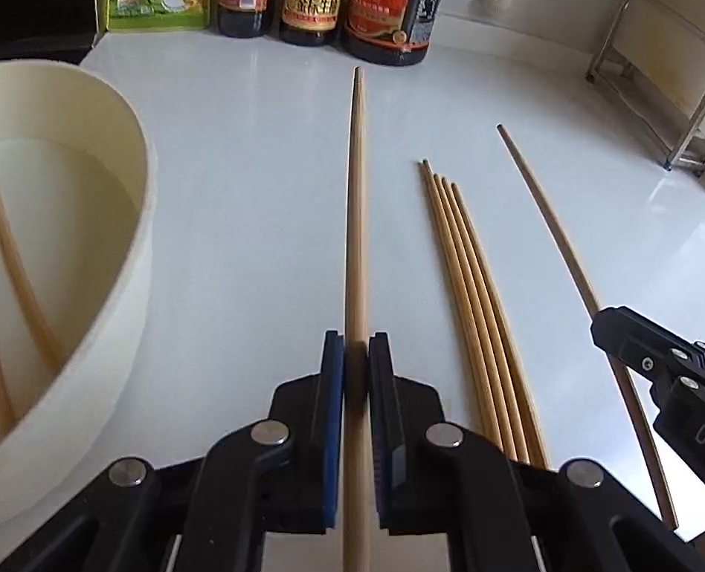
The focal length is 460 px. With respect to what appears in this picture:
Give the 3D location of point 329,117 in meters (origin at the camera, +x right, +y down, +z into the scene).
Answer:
(-0.019, -0.141, 0.364)

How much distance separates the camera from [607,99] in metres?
0.534

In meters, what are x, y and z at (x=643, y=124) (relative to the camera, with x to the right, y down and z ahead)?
(0.377, -0.197, 0.473)

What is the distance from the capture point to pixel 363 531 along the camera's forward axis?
10.9cm

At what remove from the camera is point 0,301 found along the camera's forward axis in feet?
0.583

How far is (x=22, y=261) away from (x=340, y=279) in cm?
18.0

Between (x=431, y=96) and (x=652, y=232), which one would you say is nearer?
(x=652, y=232)

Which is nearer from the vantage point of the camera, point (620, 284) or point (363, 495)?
point (363, 495)

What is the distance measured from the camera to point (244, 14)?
1.347ft

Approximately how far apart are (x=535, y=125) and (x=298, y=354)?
360 millimetres

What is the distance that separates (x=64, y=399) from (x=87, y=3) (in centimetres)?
45.8

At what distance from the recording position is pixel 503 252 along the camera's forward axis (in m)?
0.301

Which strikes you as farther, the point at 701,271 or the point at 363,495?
the point at 701,271

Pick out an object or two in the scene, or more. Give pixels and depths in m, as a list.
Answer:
- white counter (245, 194): 0.289 m
- white bowl (133, 267): 0.142 m

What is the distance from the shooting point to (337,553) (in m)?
0.170

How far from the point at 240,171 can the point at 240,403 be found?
169mm

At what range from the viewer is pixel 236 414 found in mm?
201

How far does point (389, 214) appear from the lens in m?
0.302
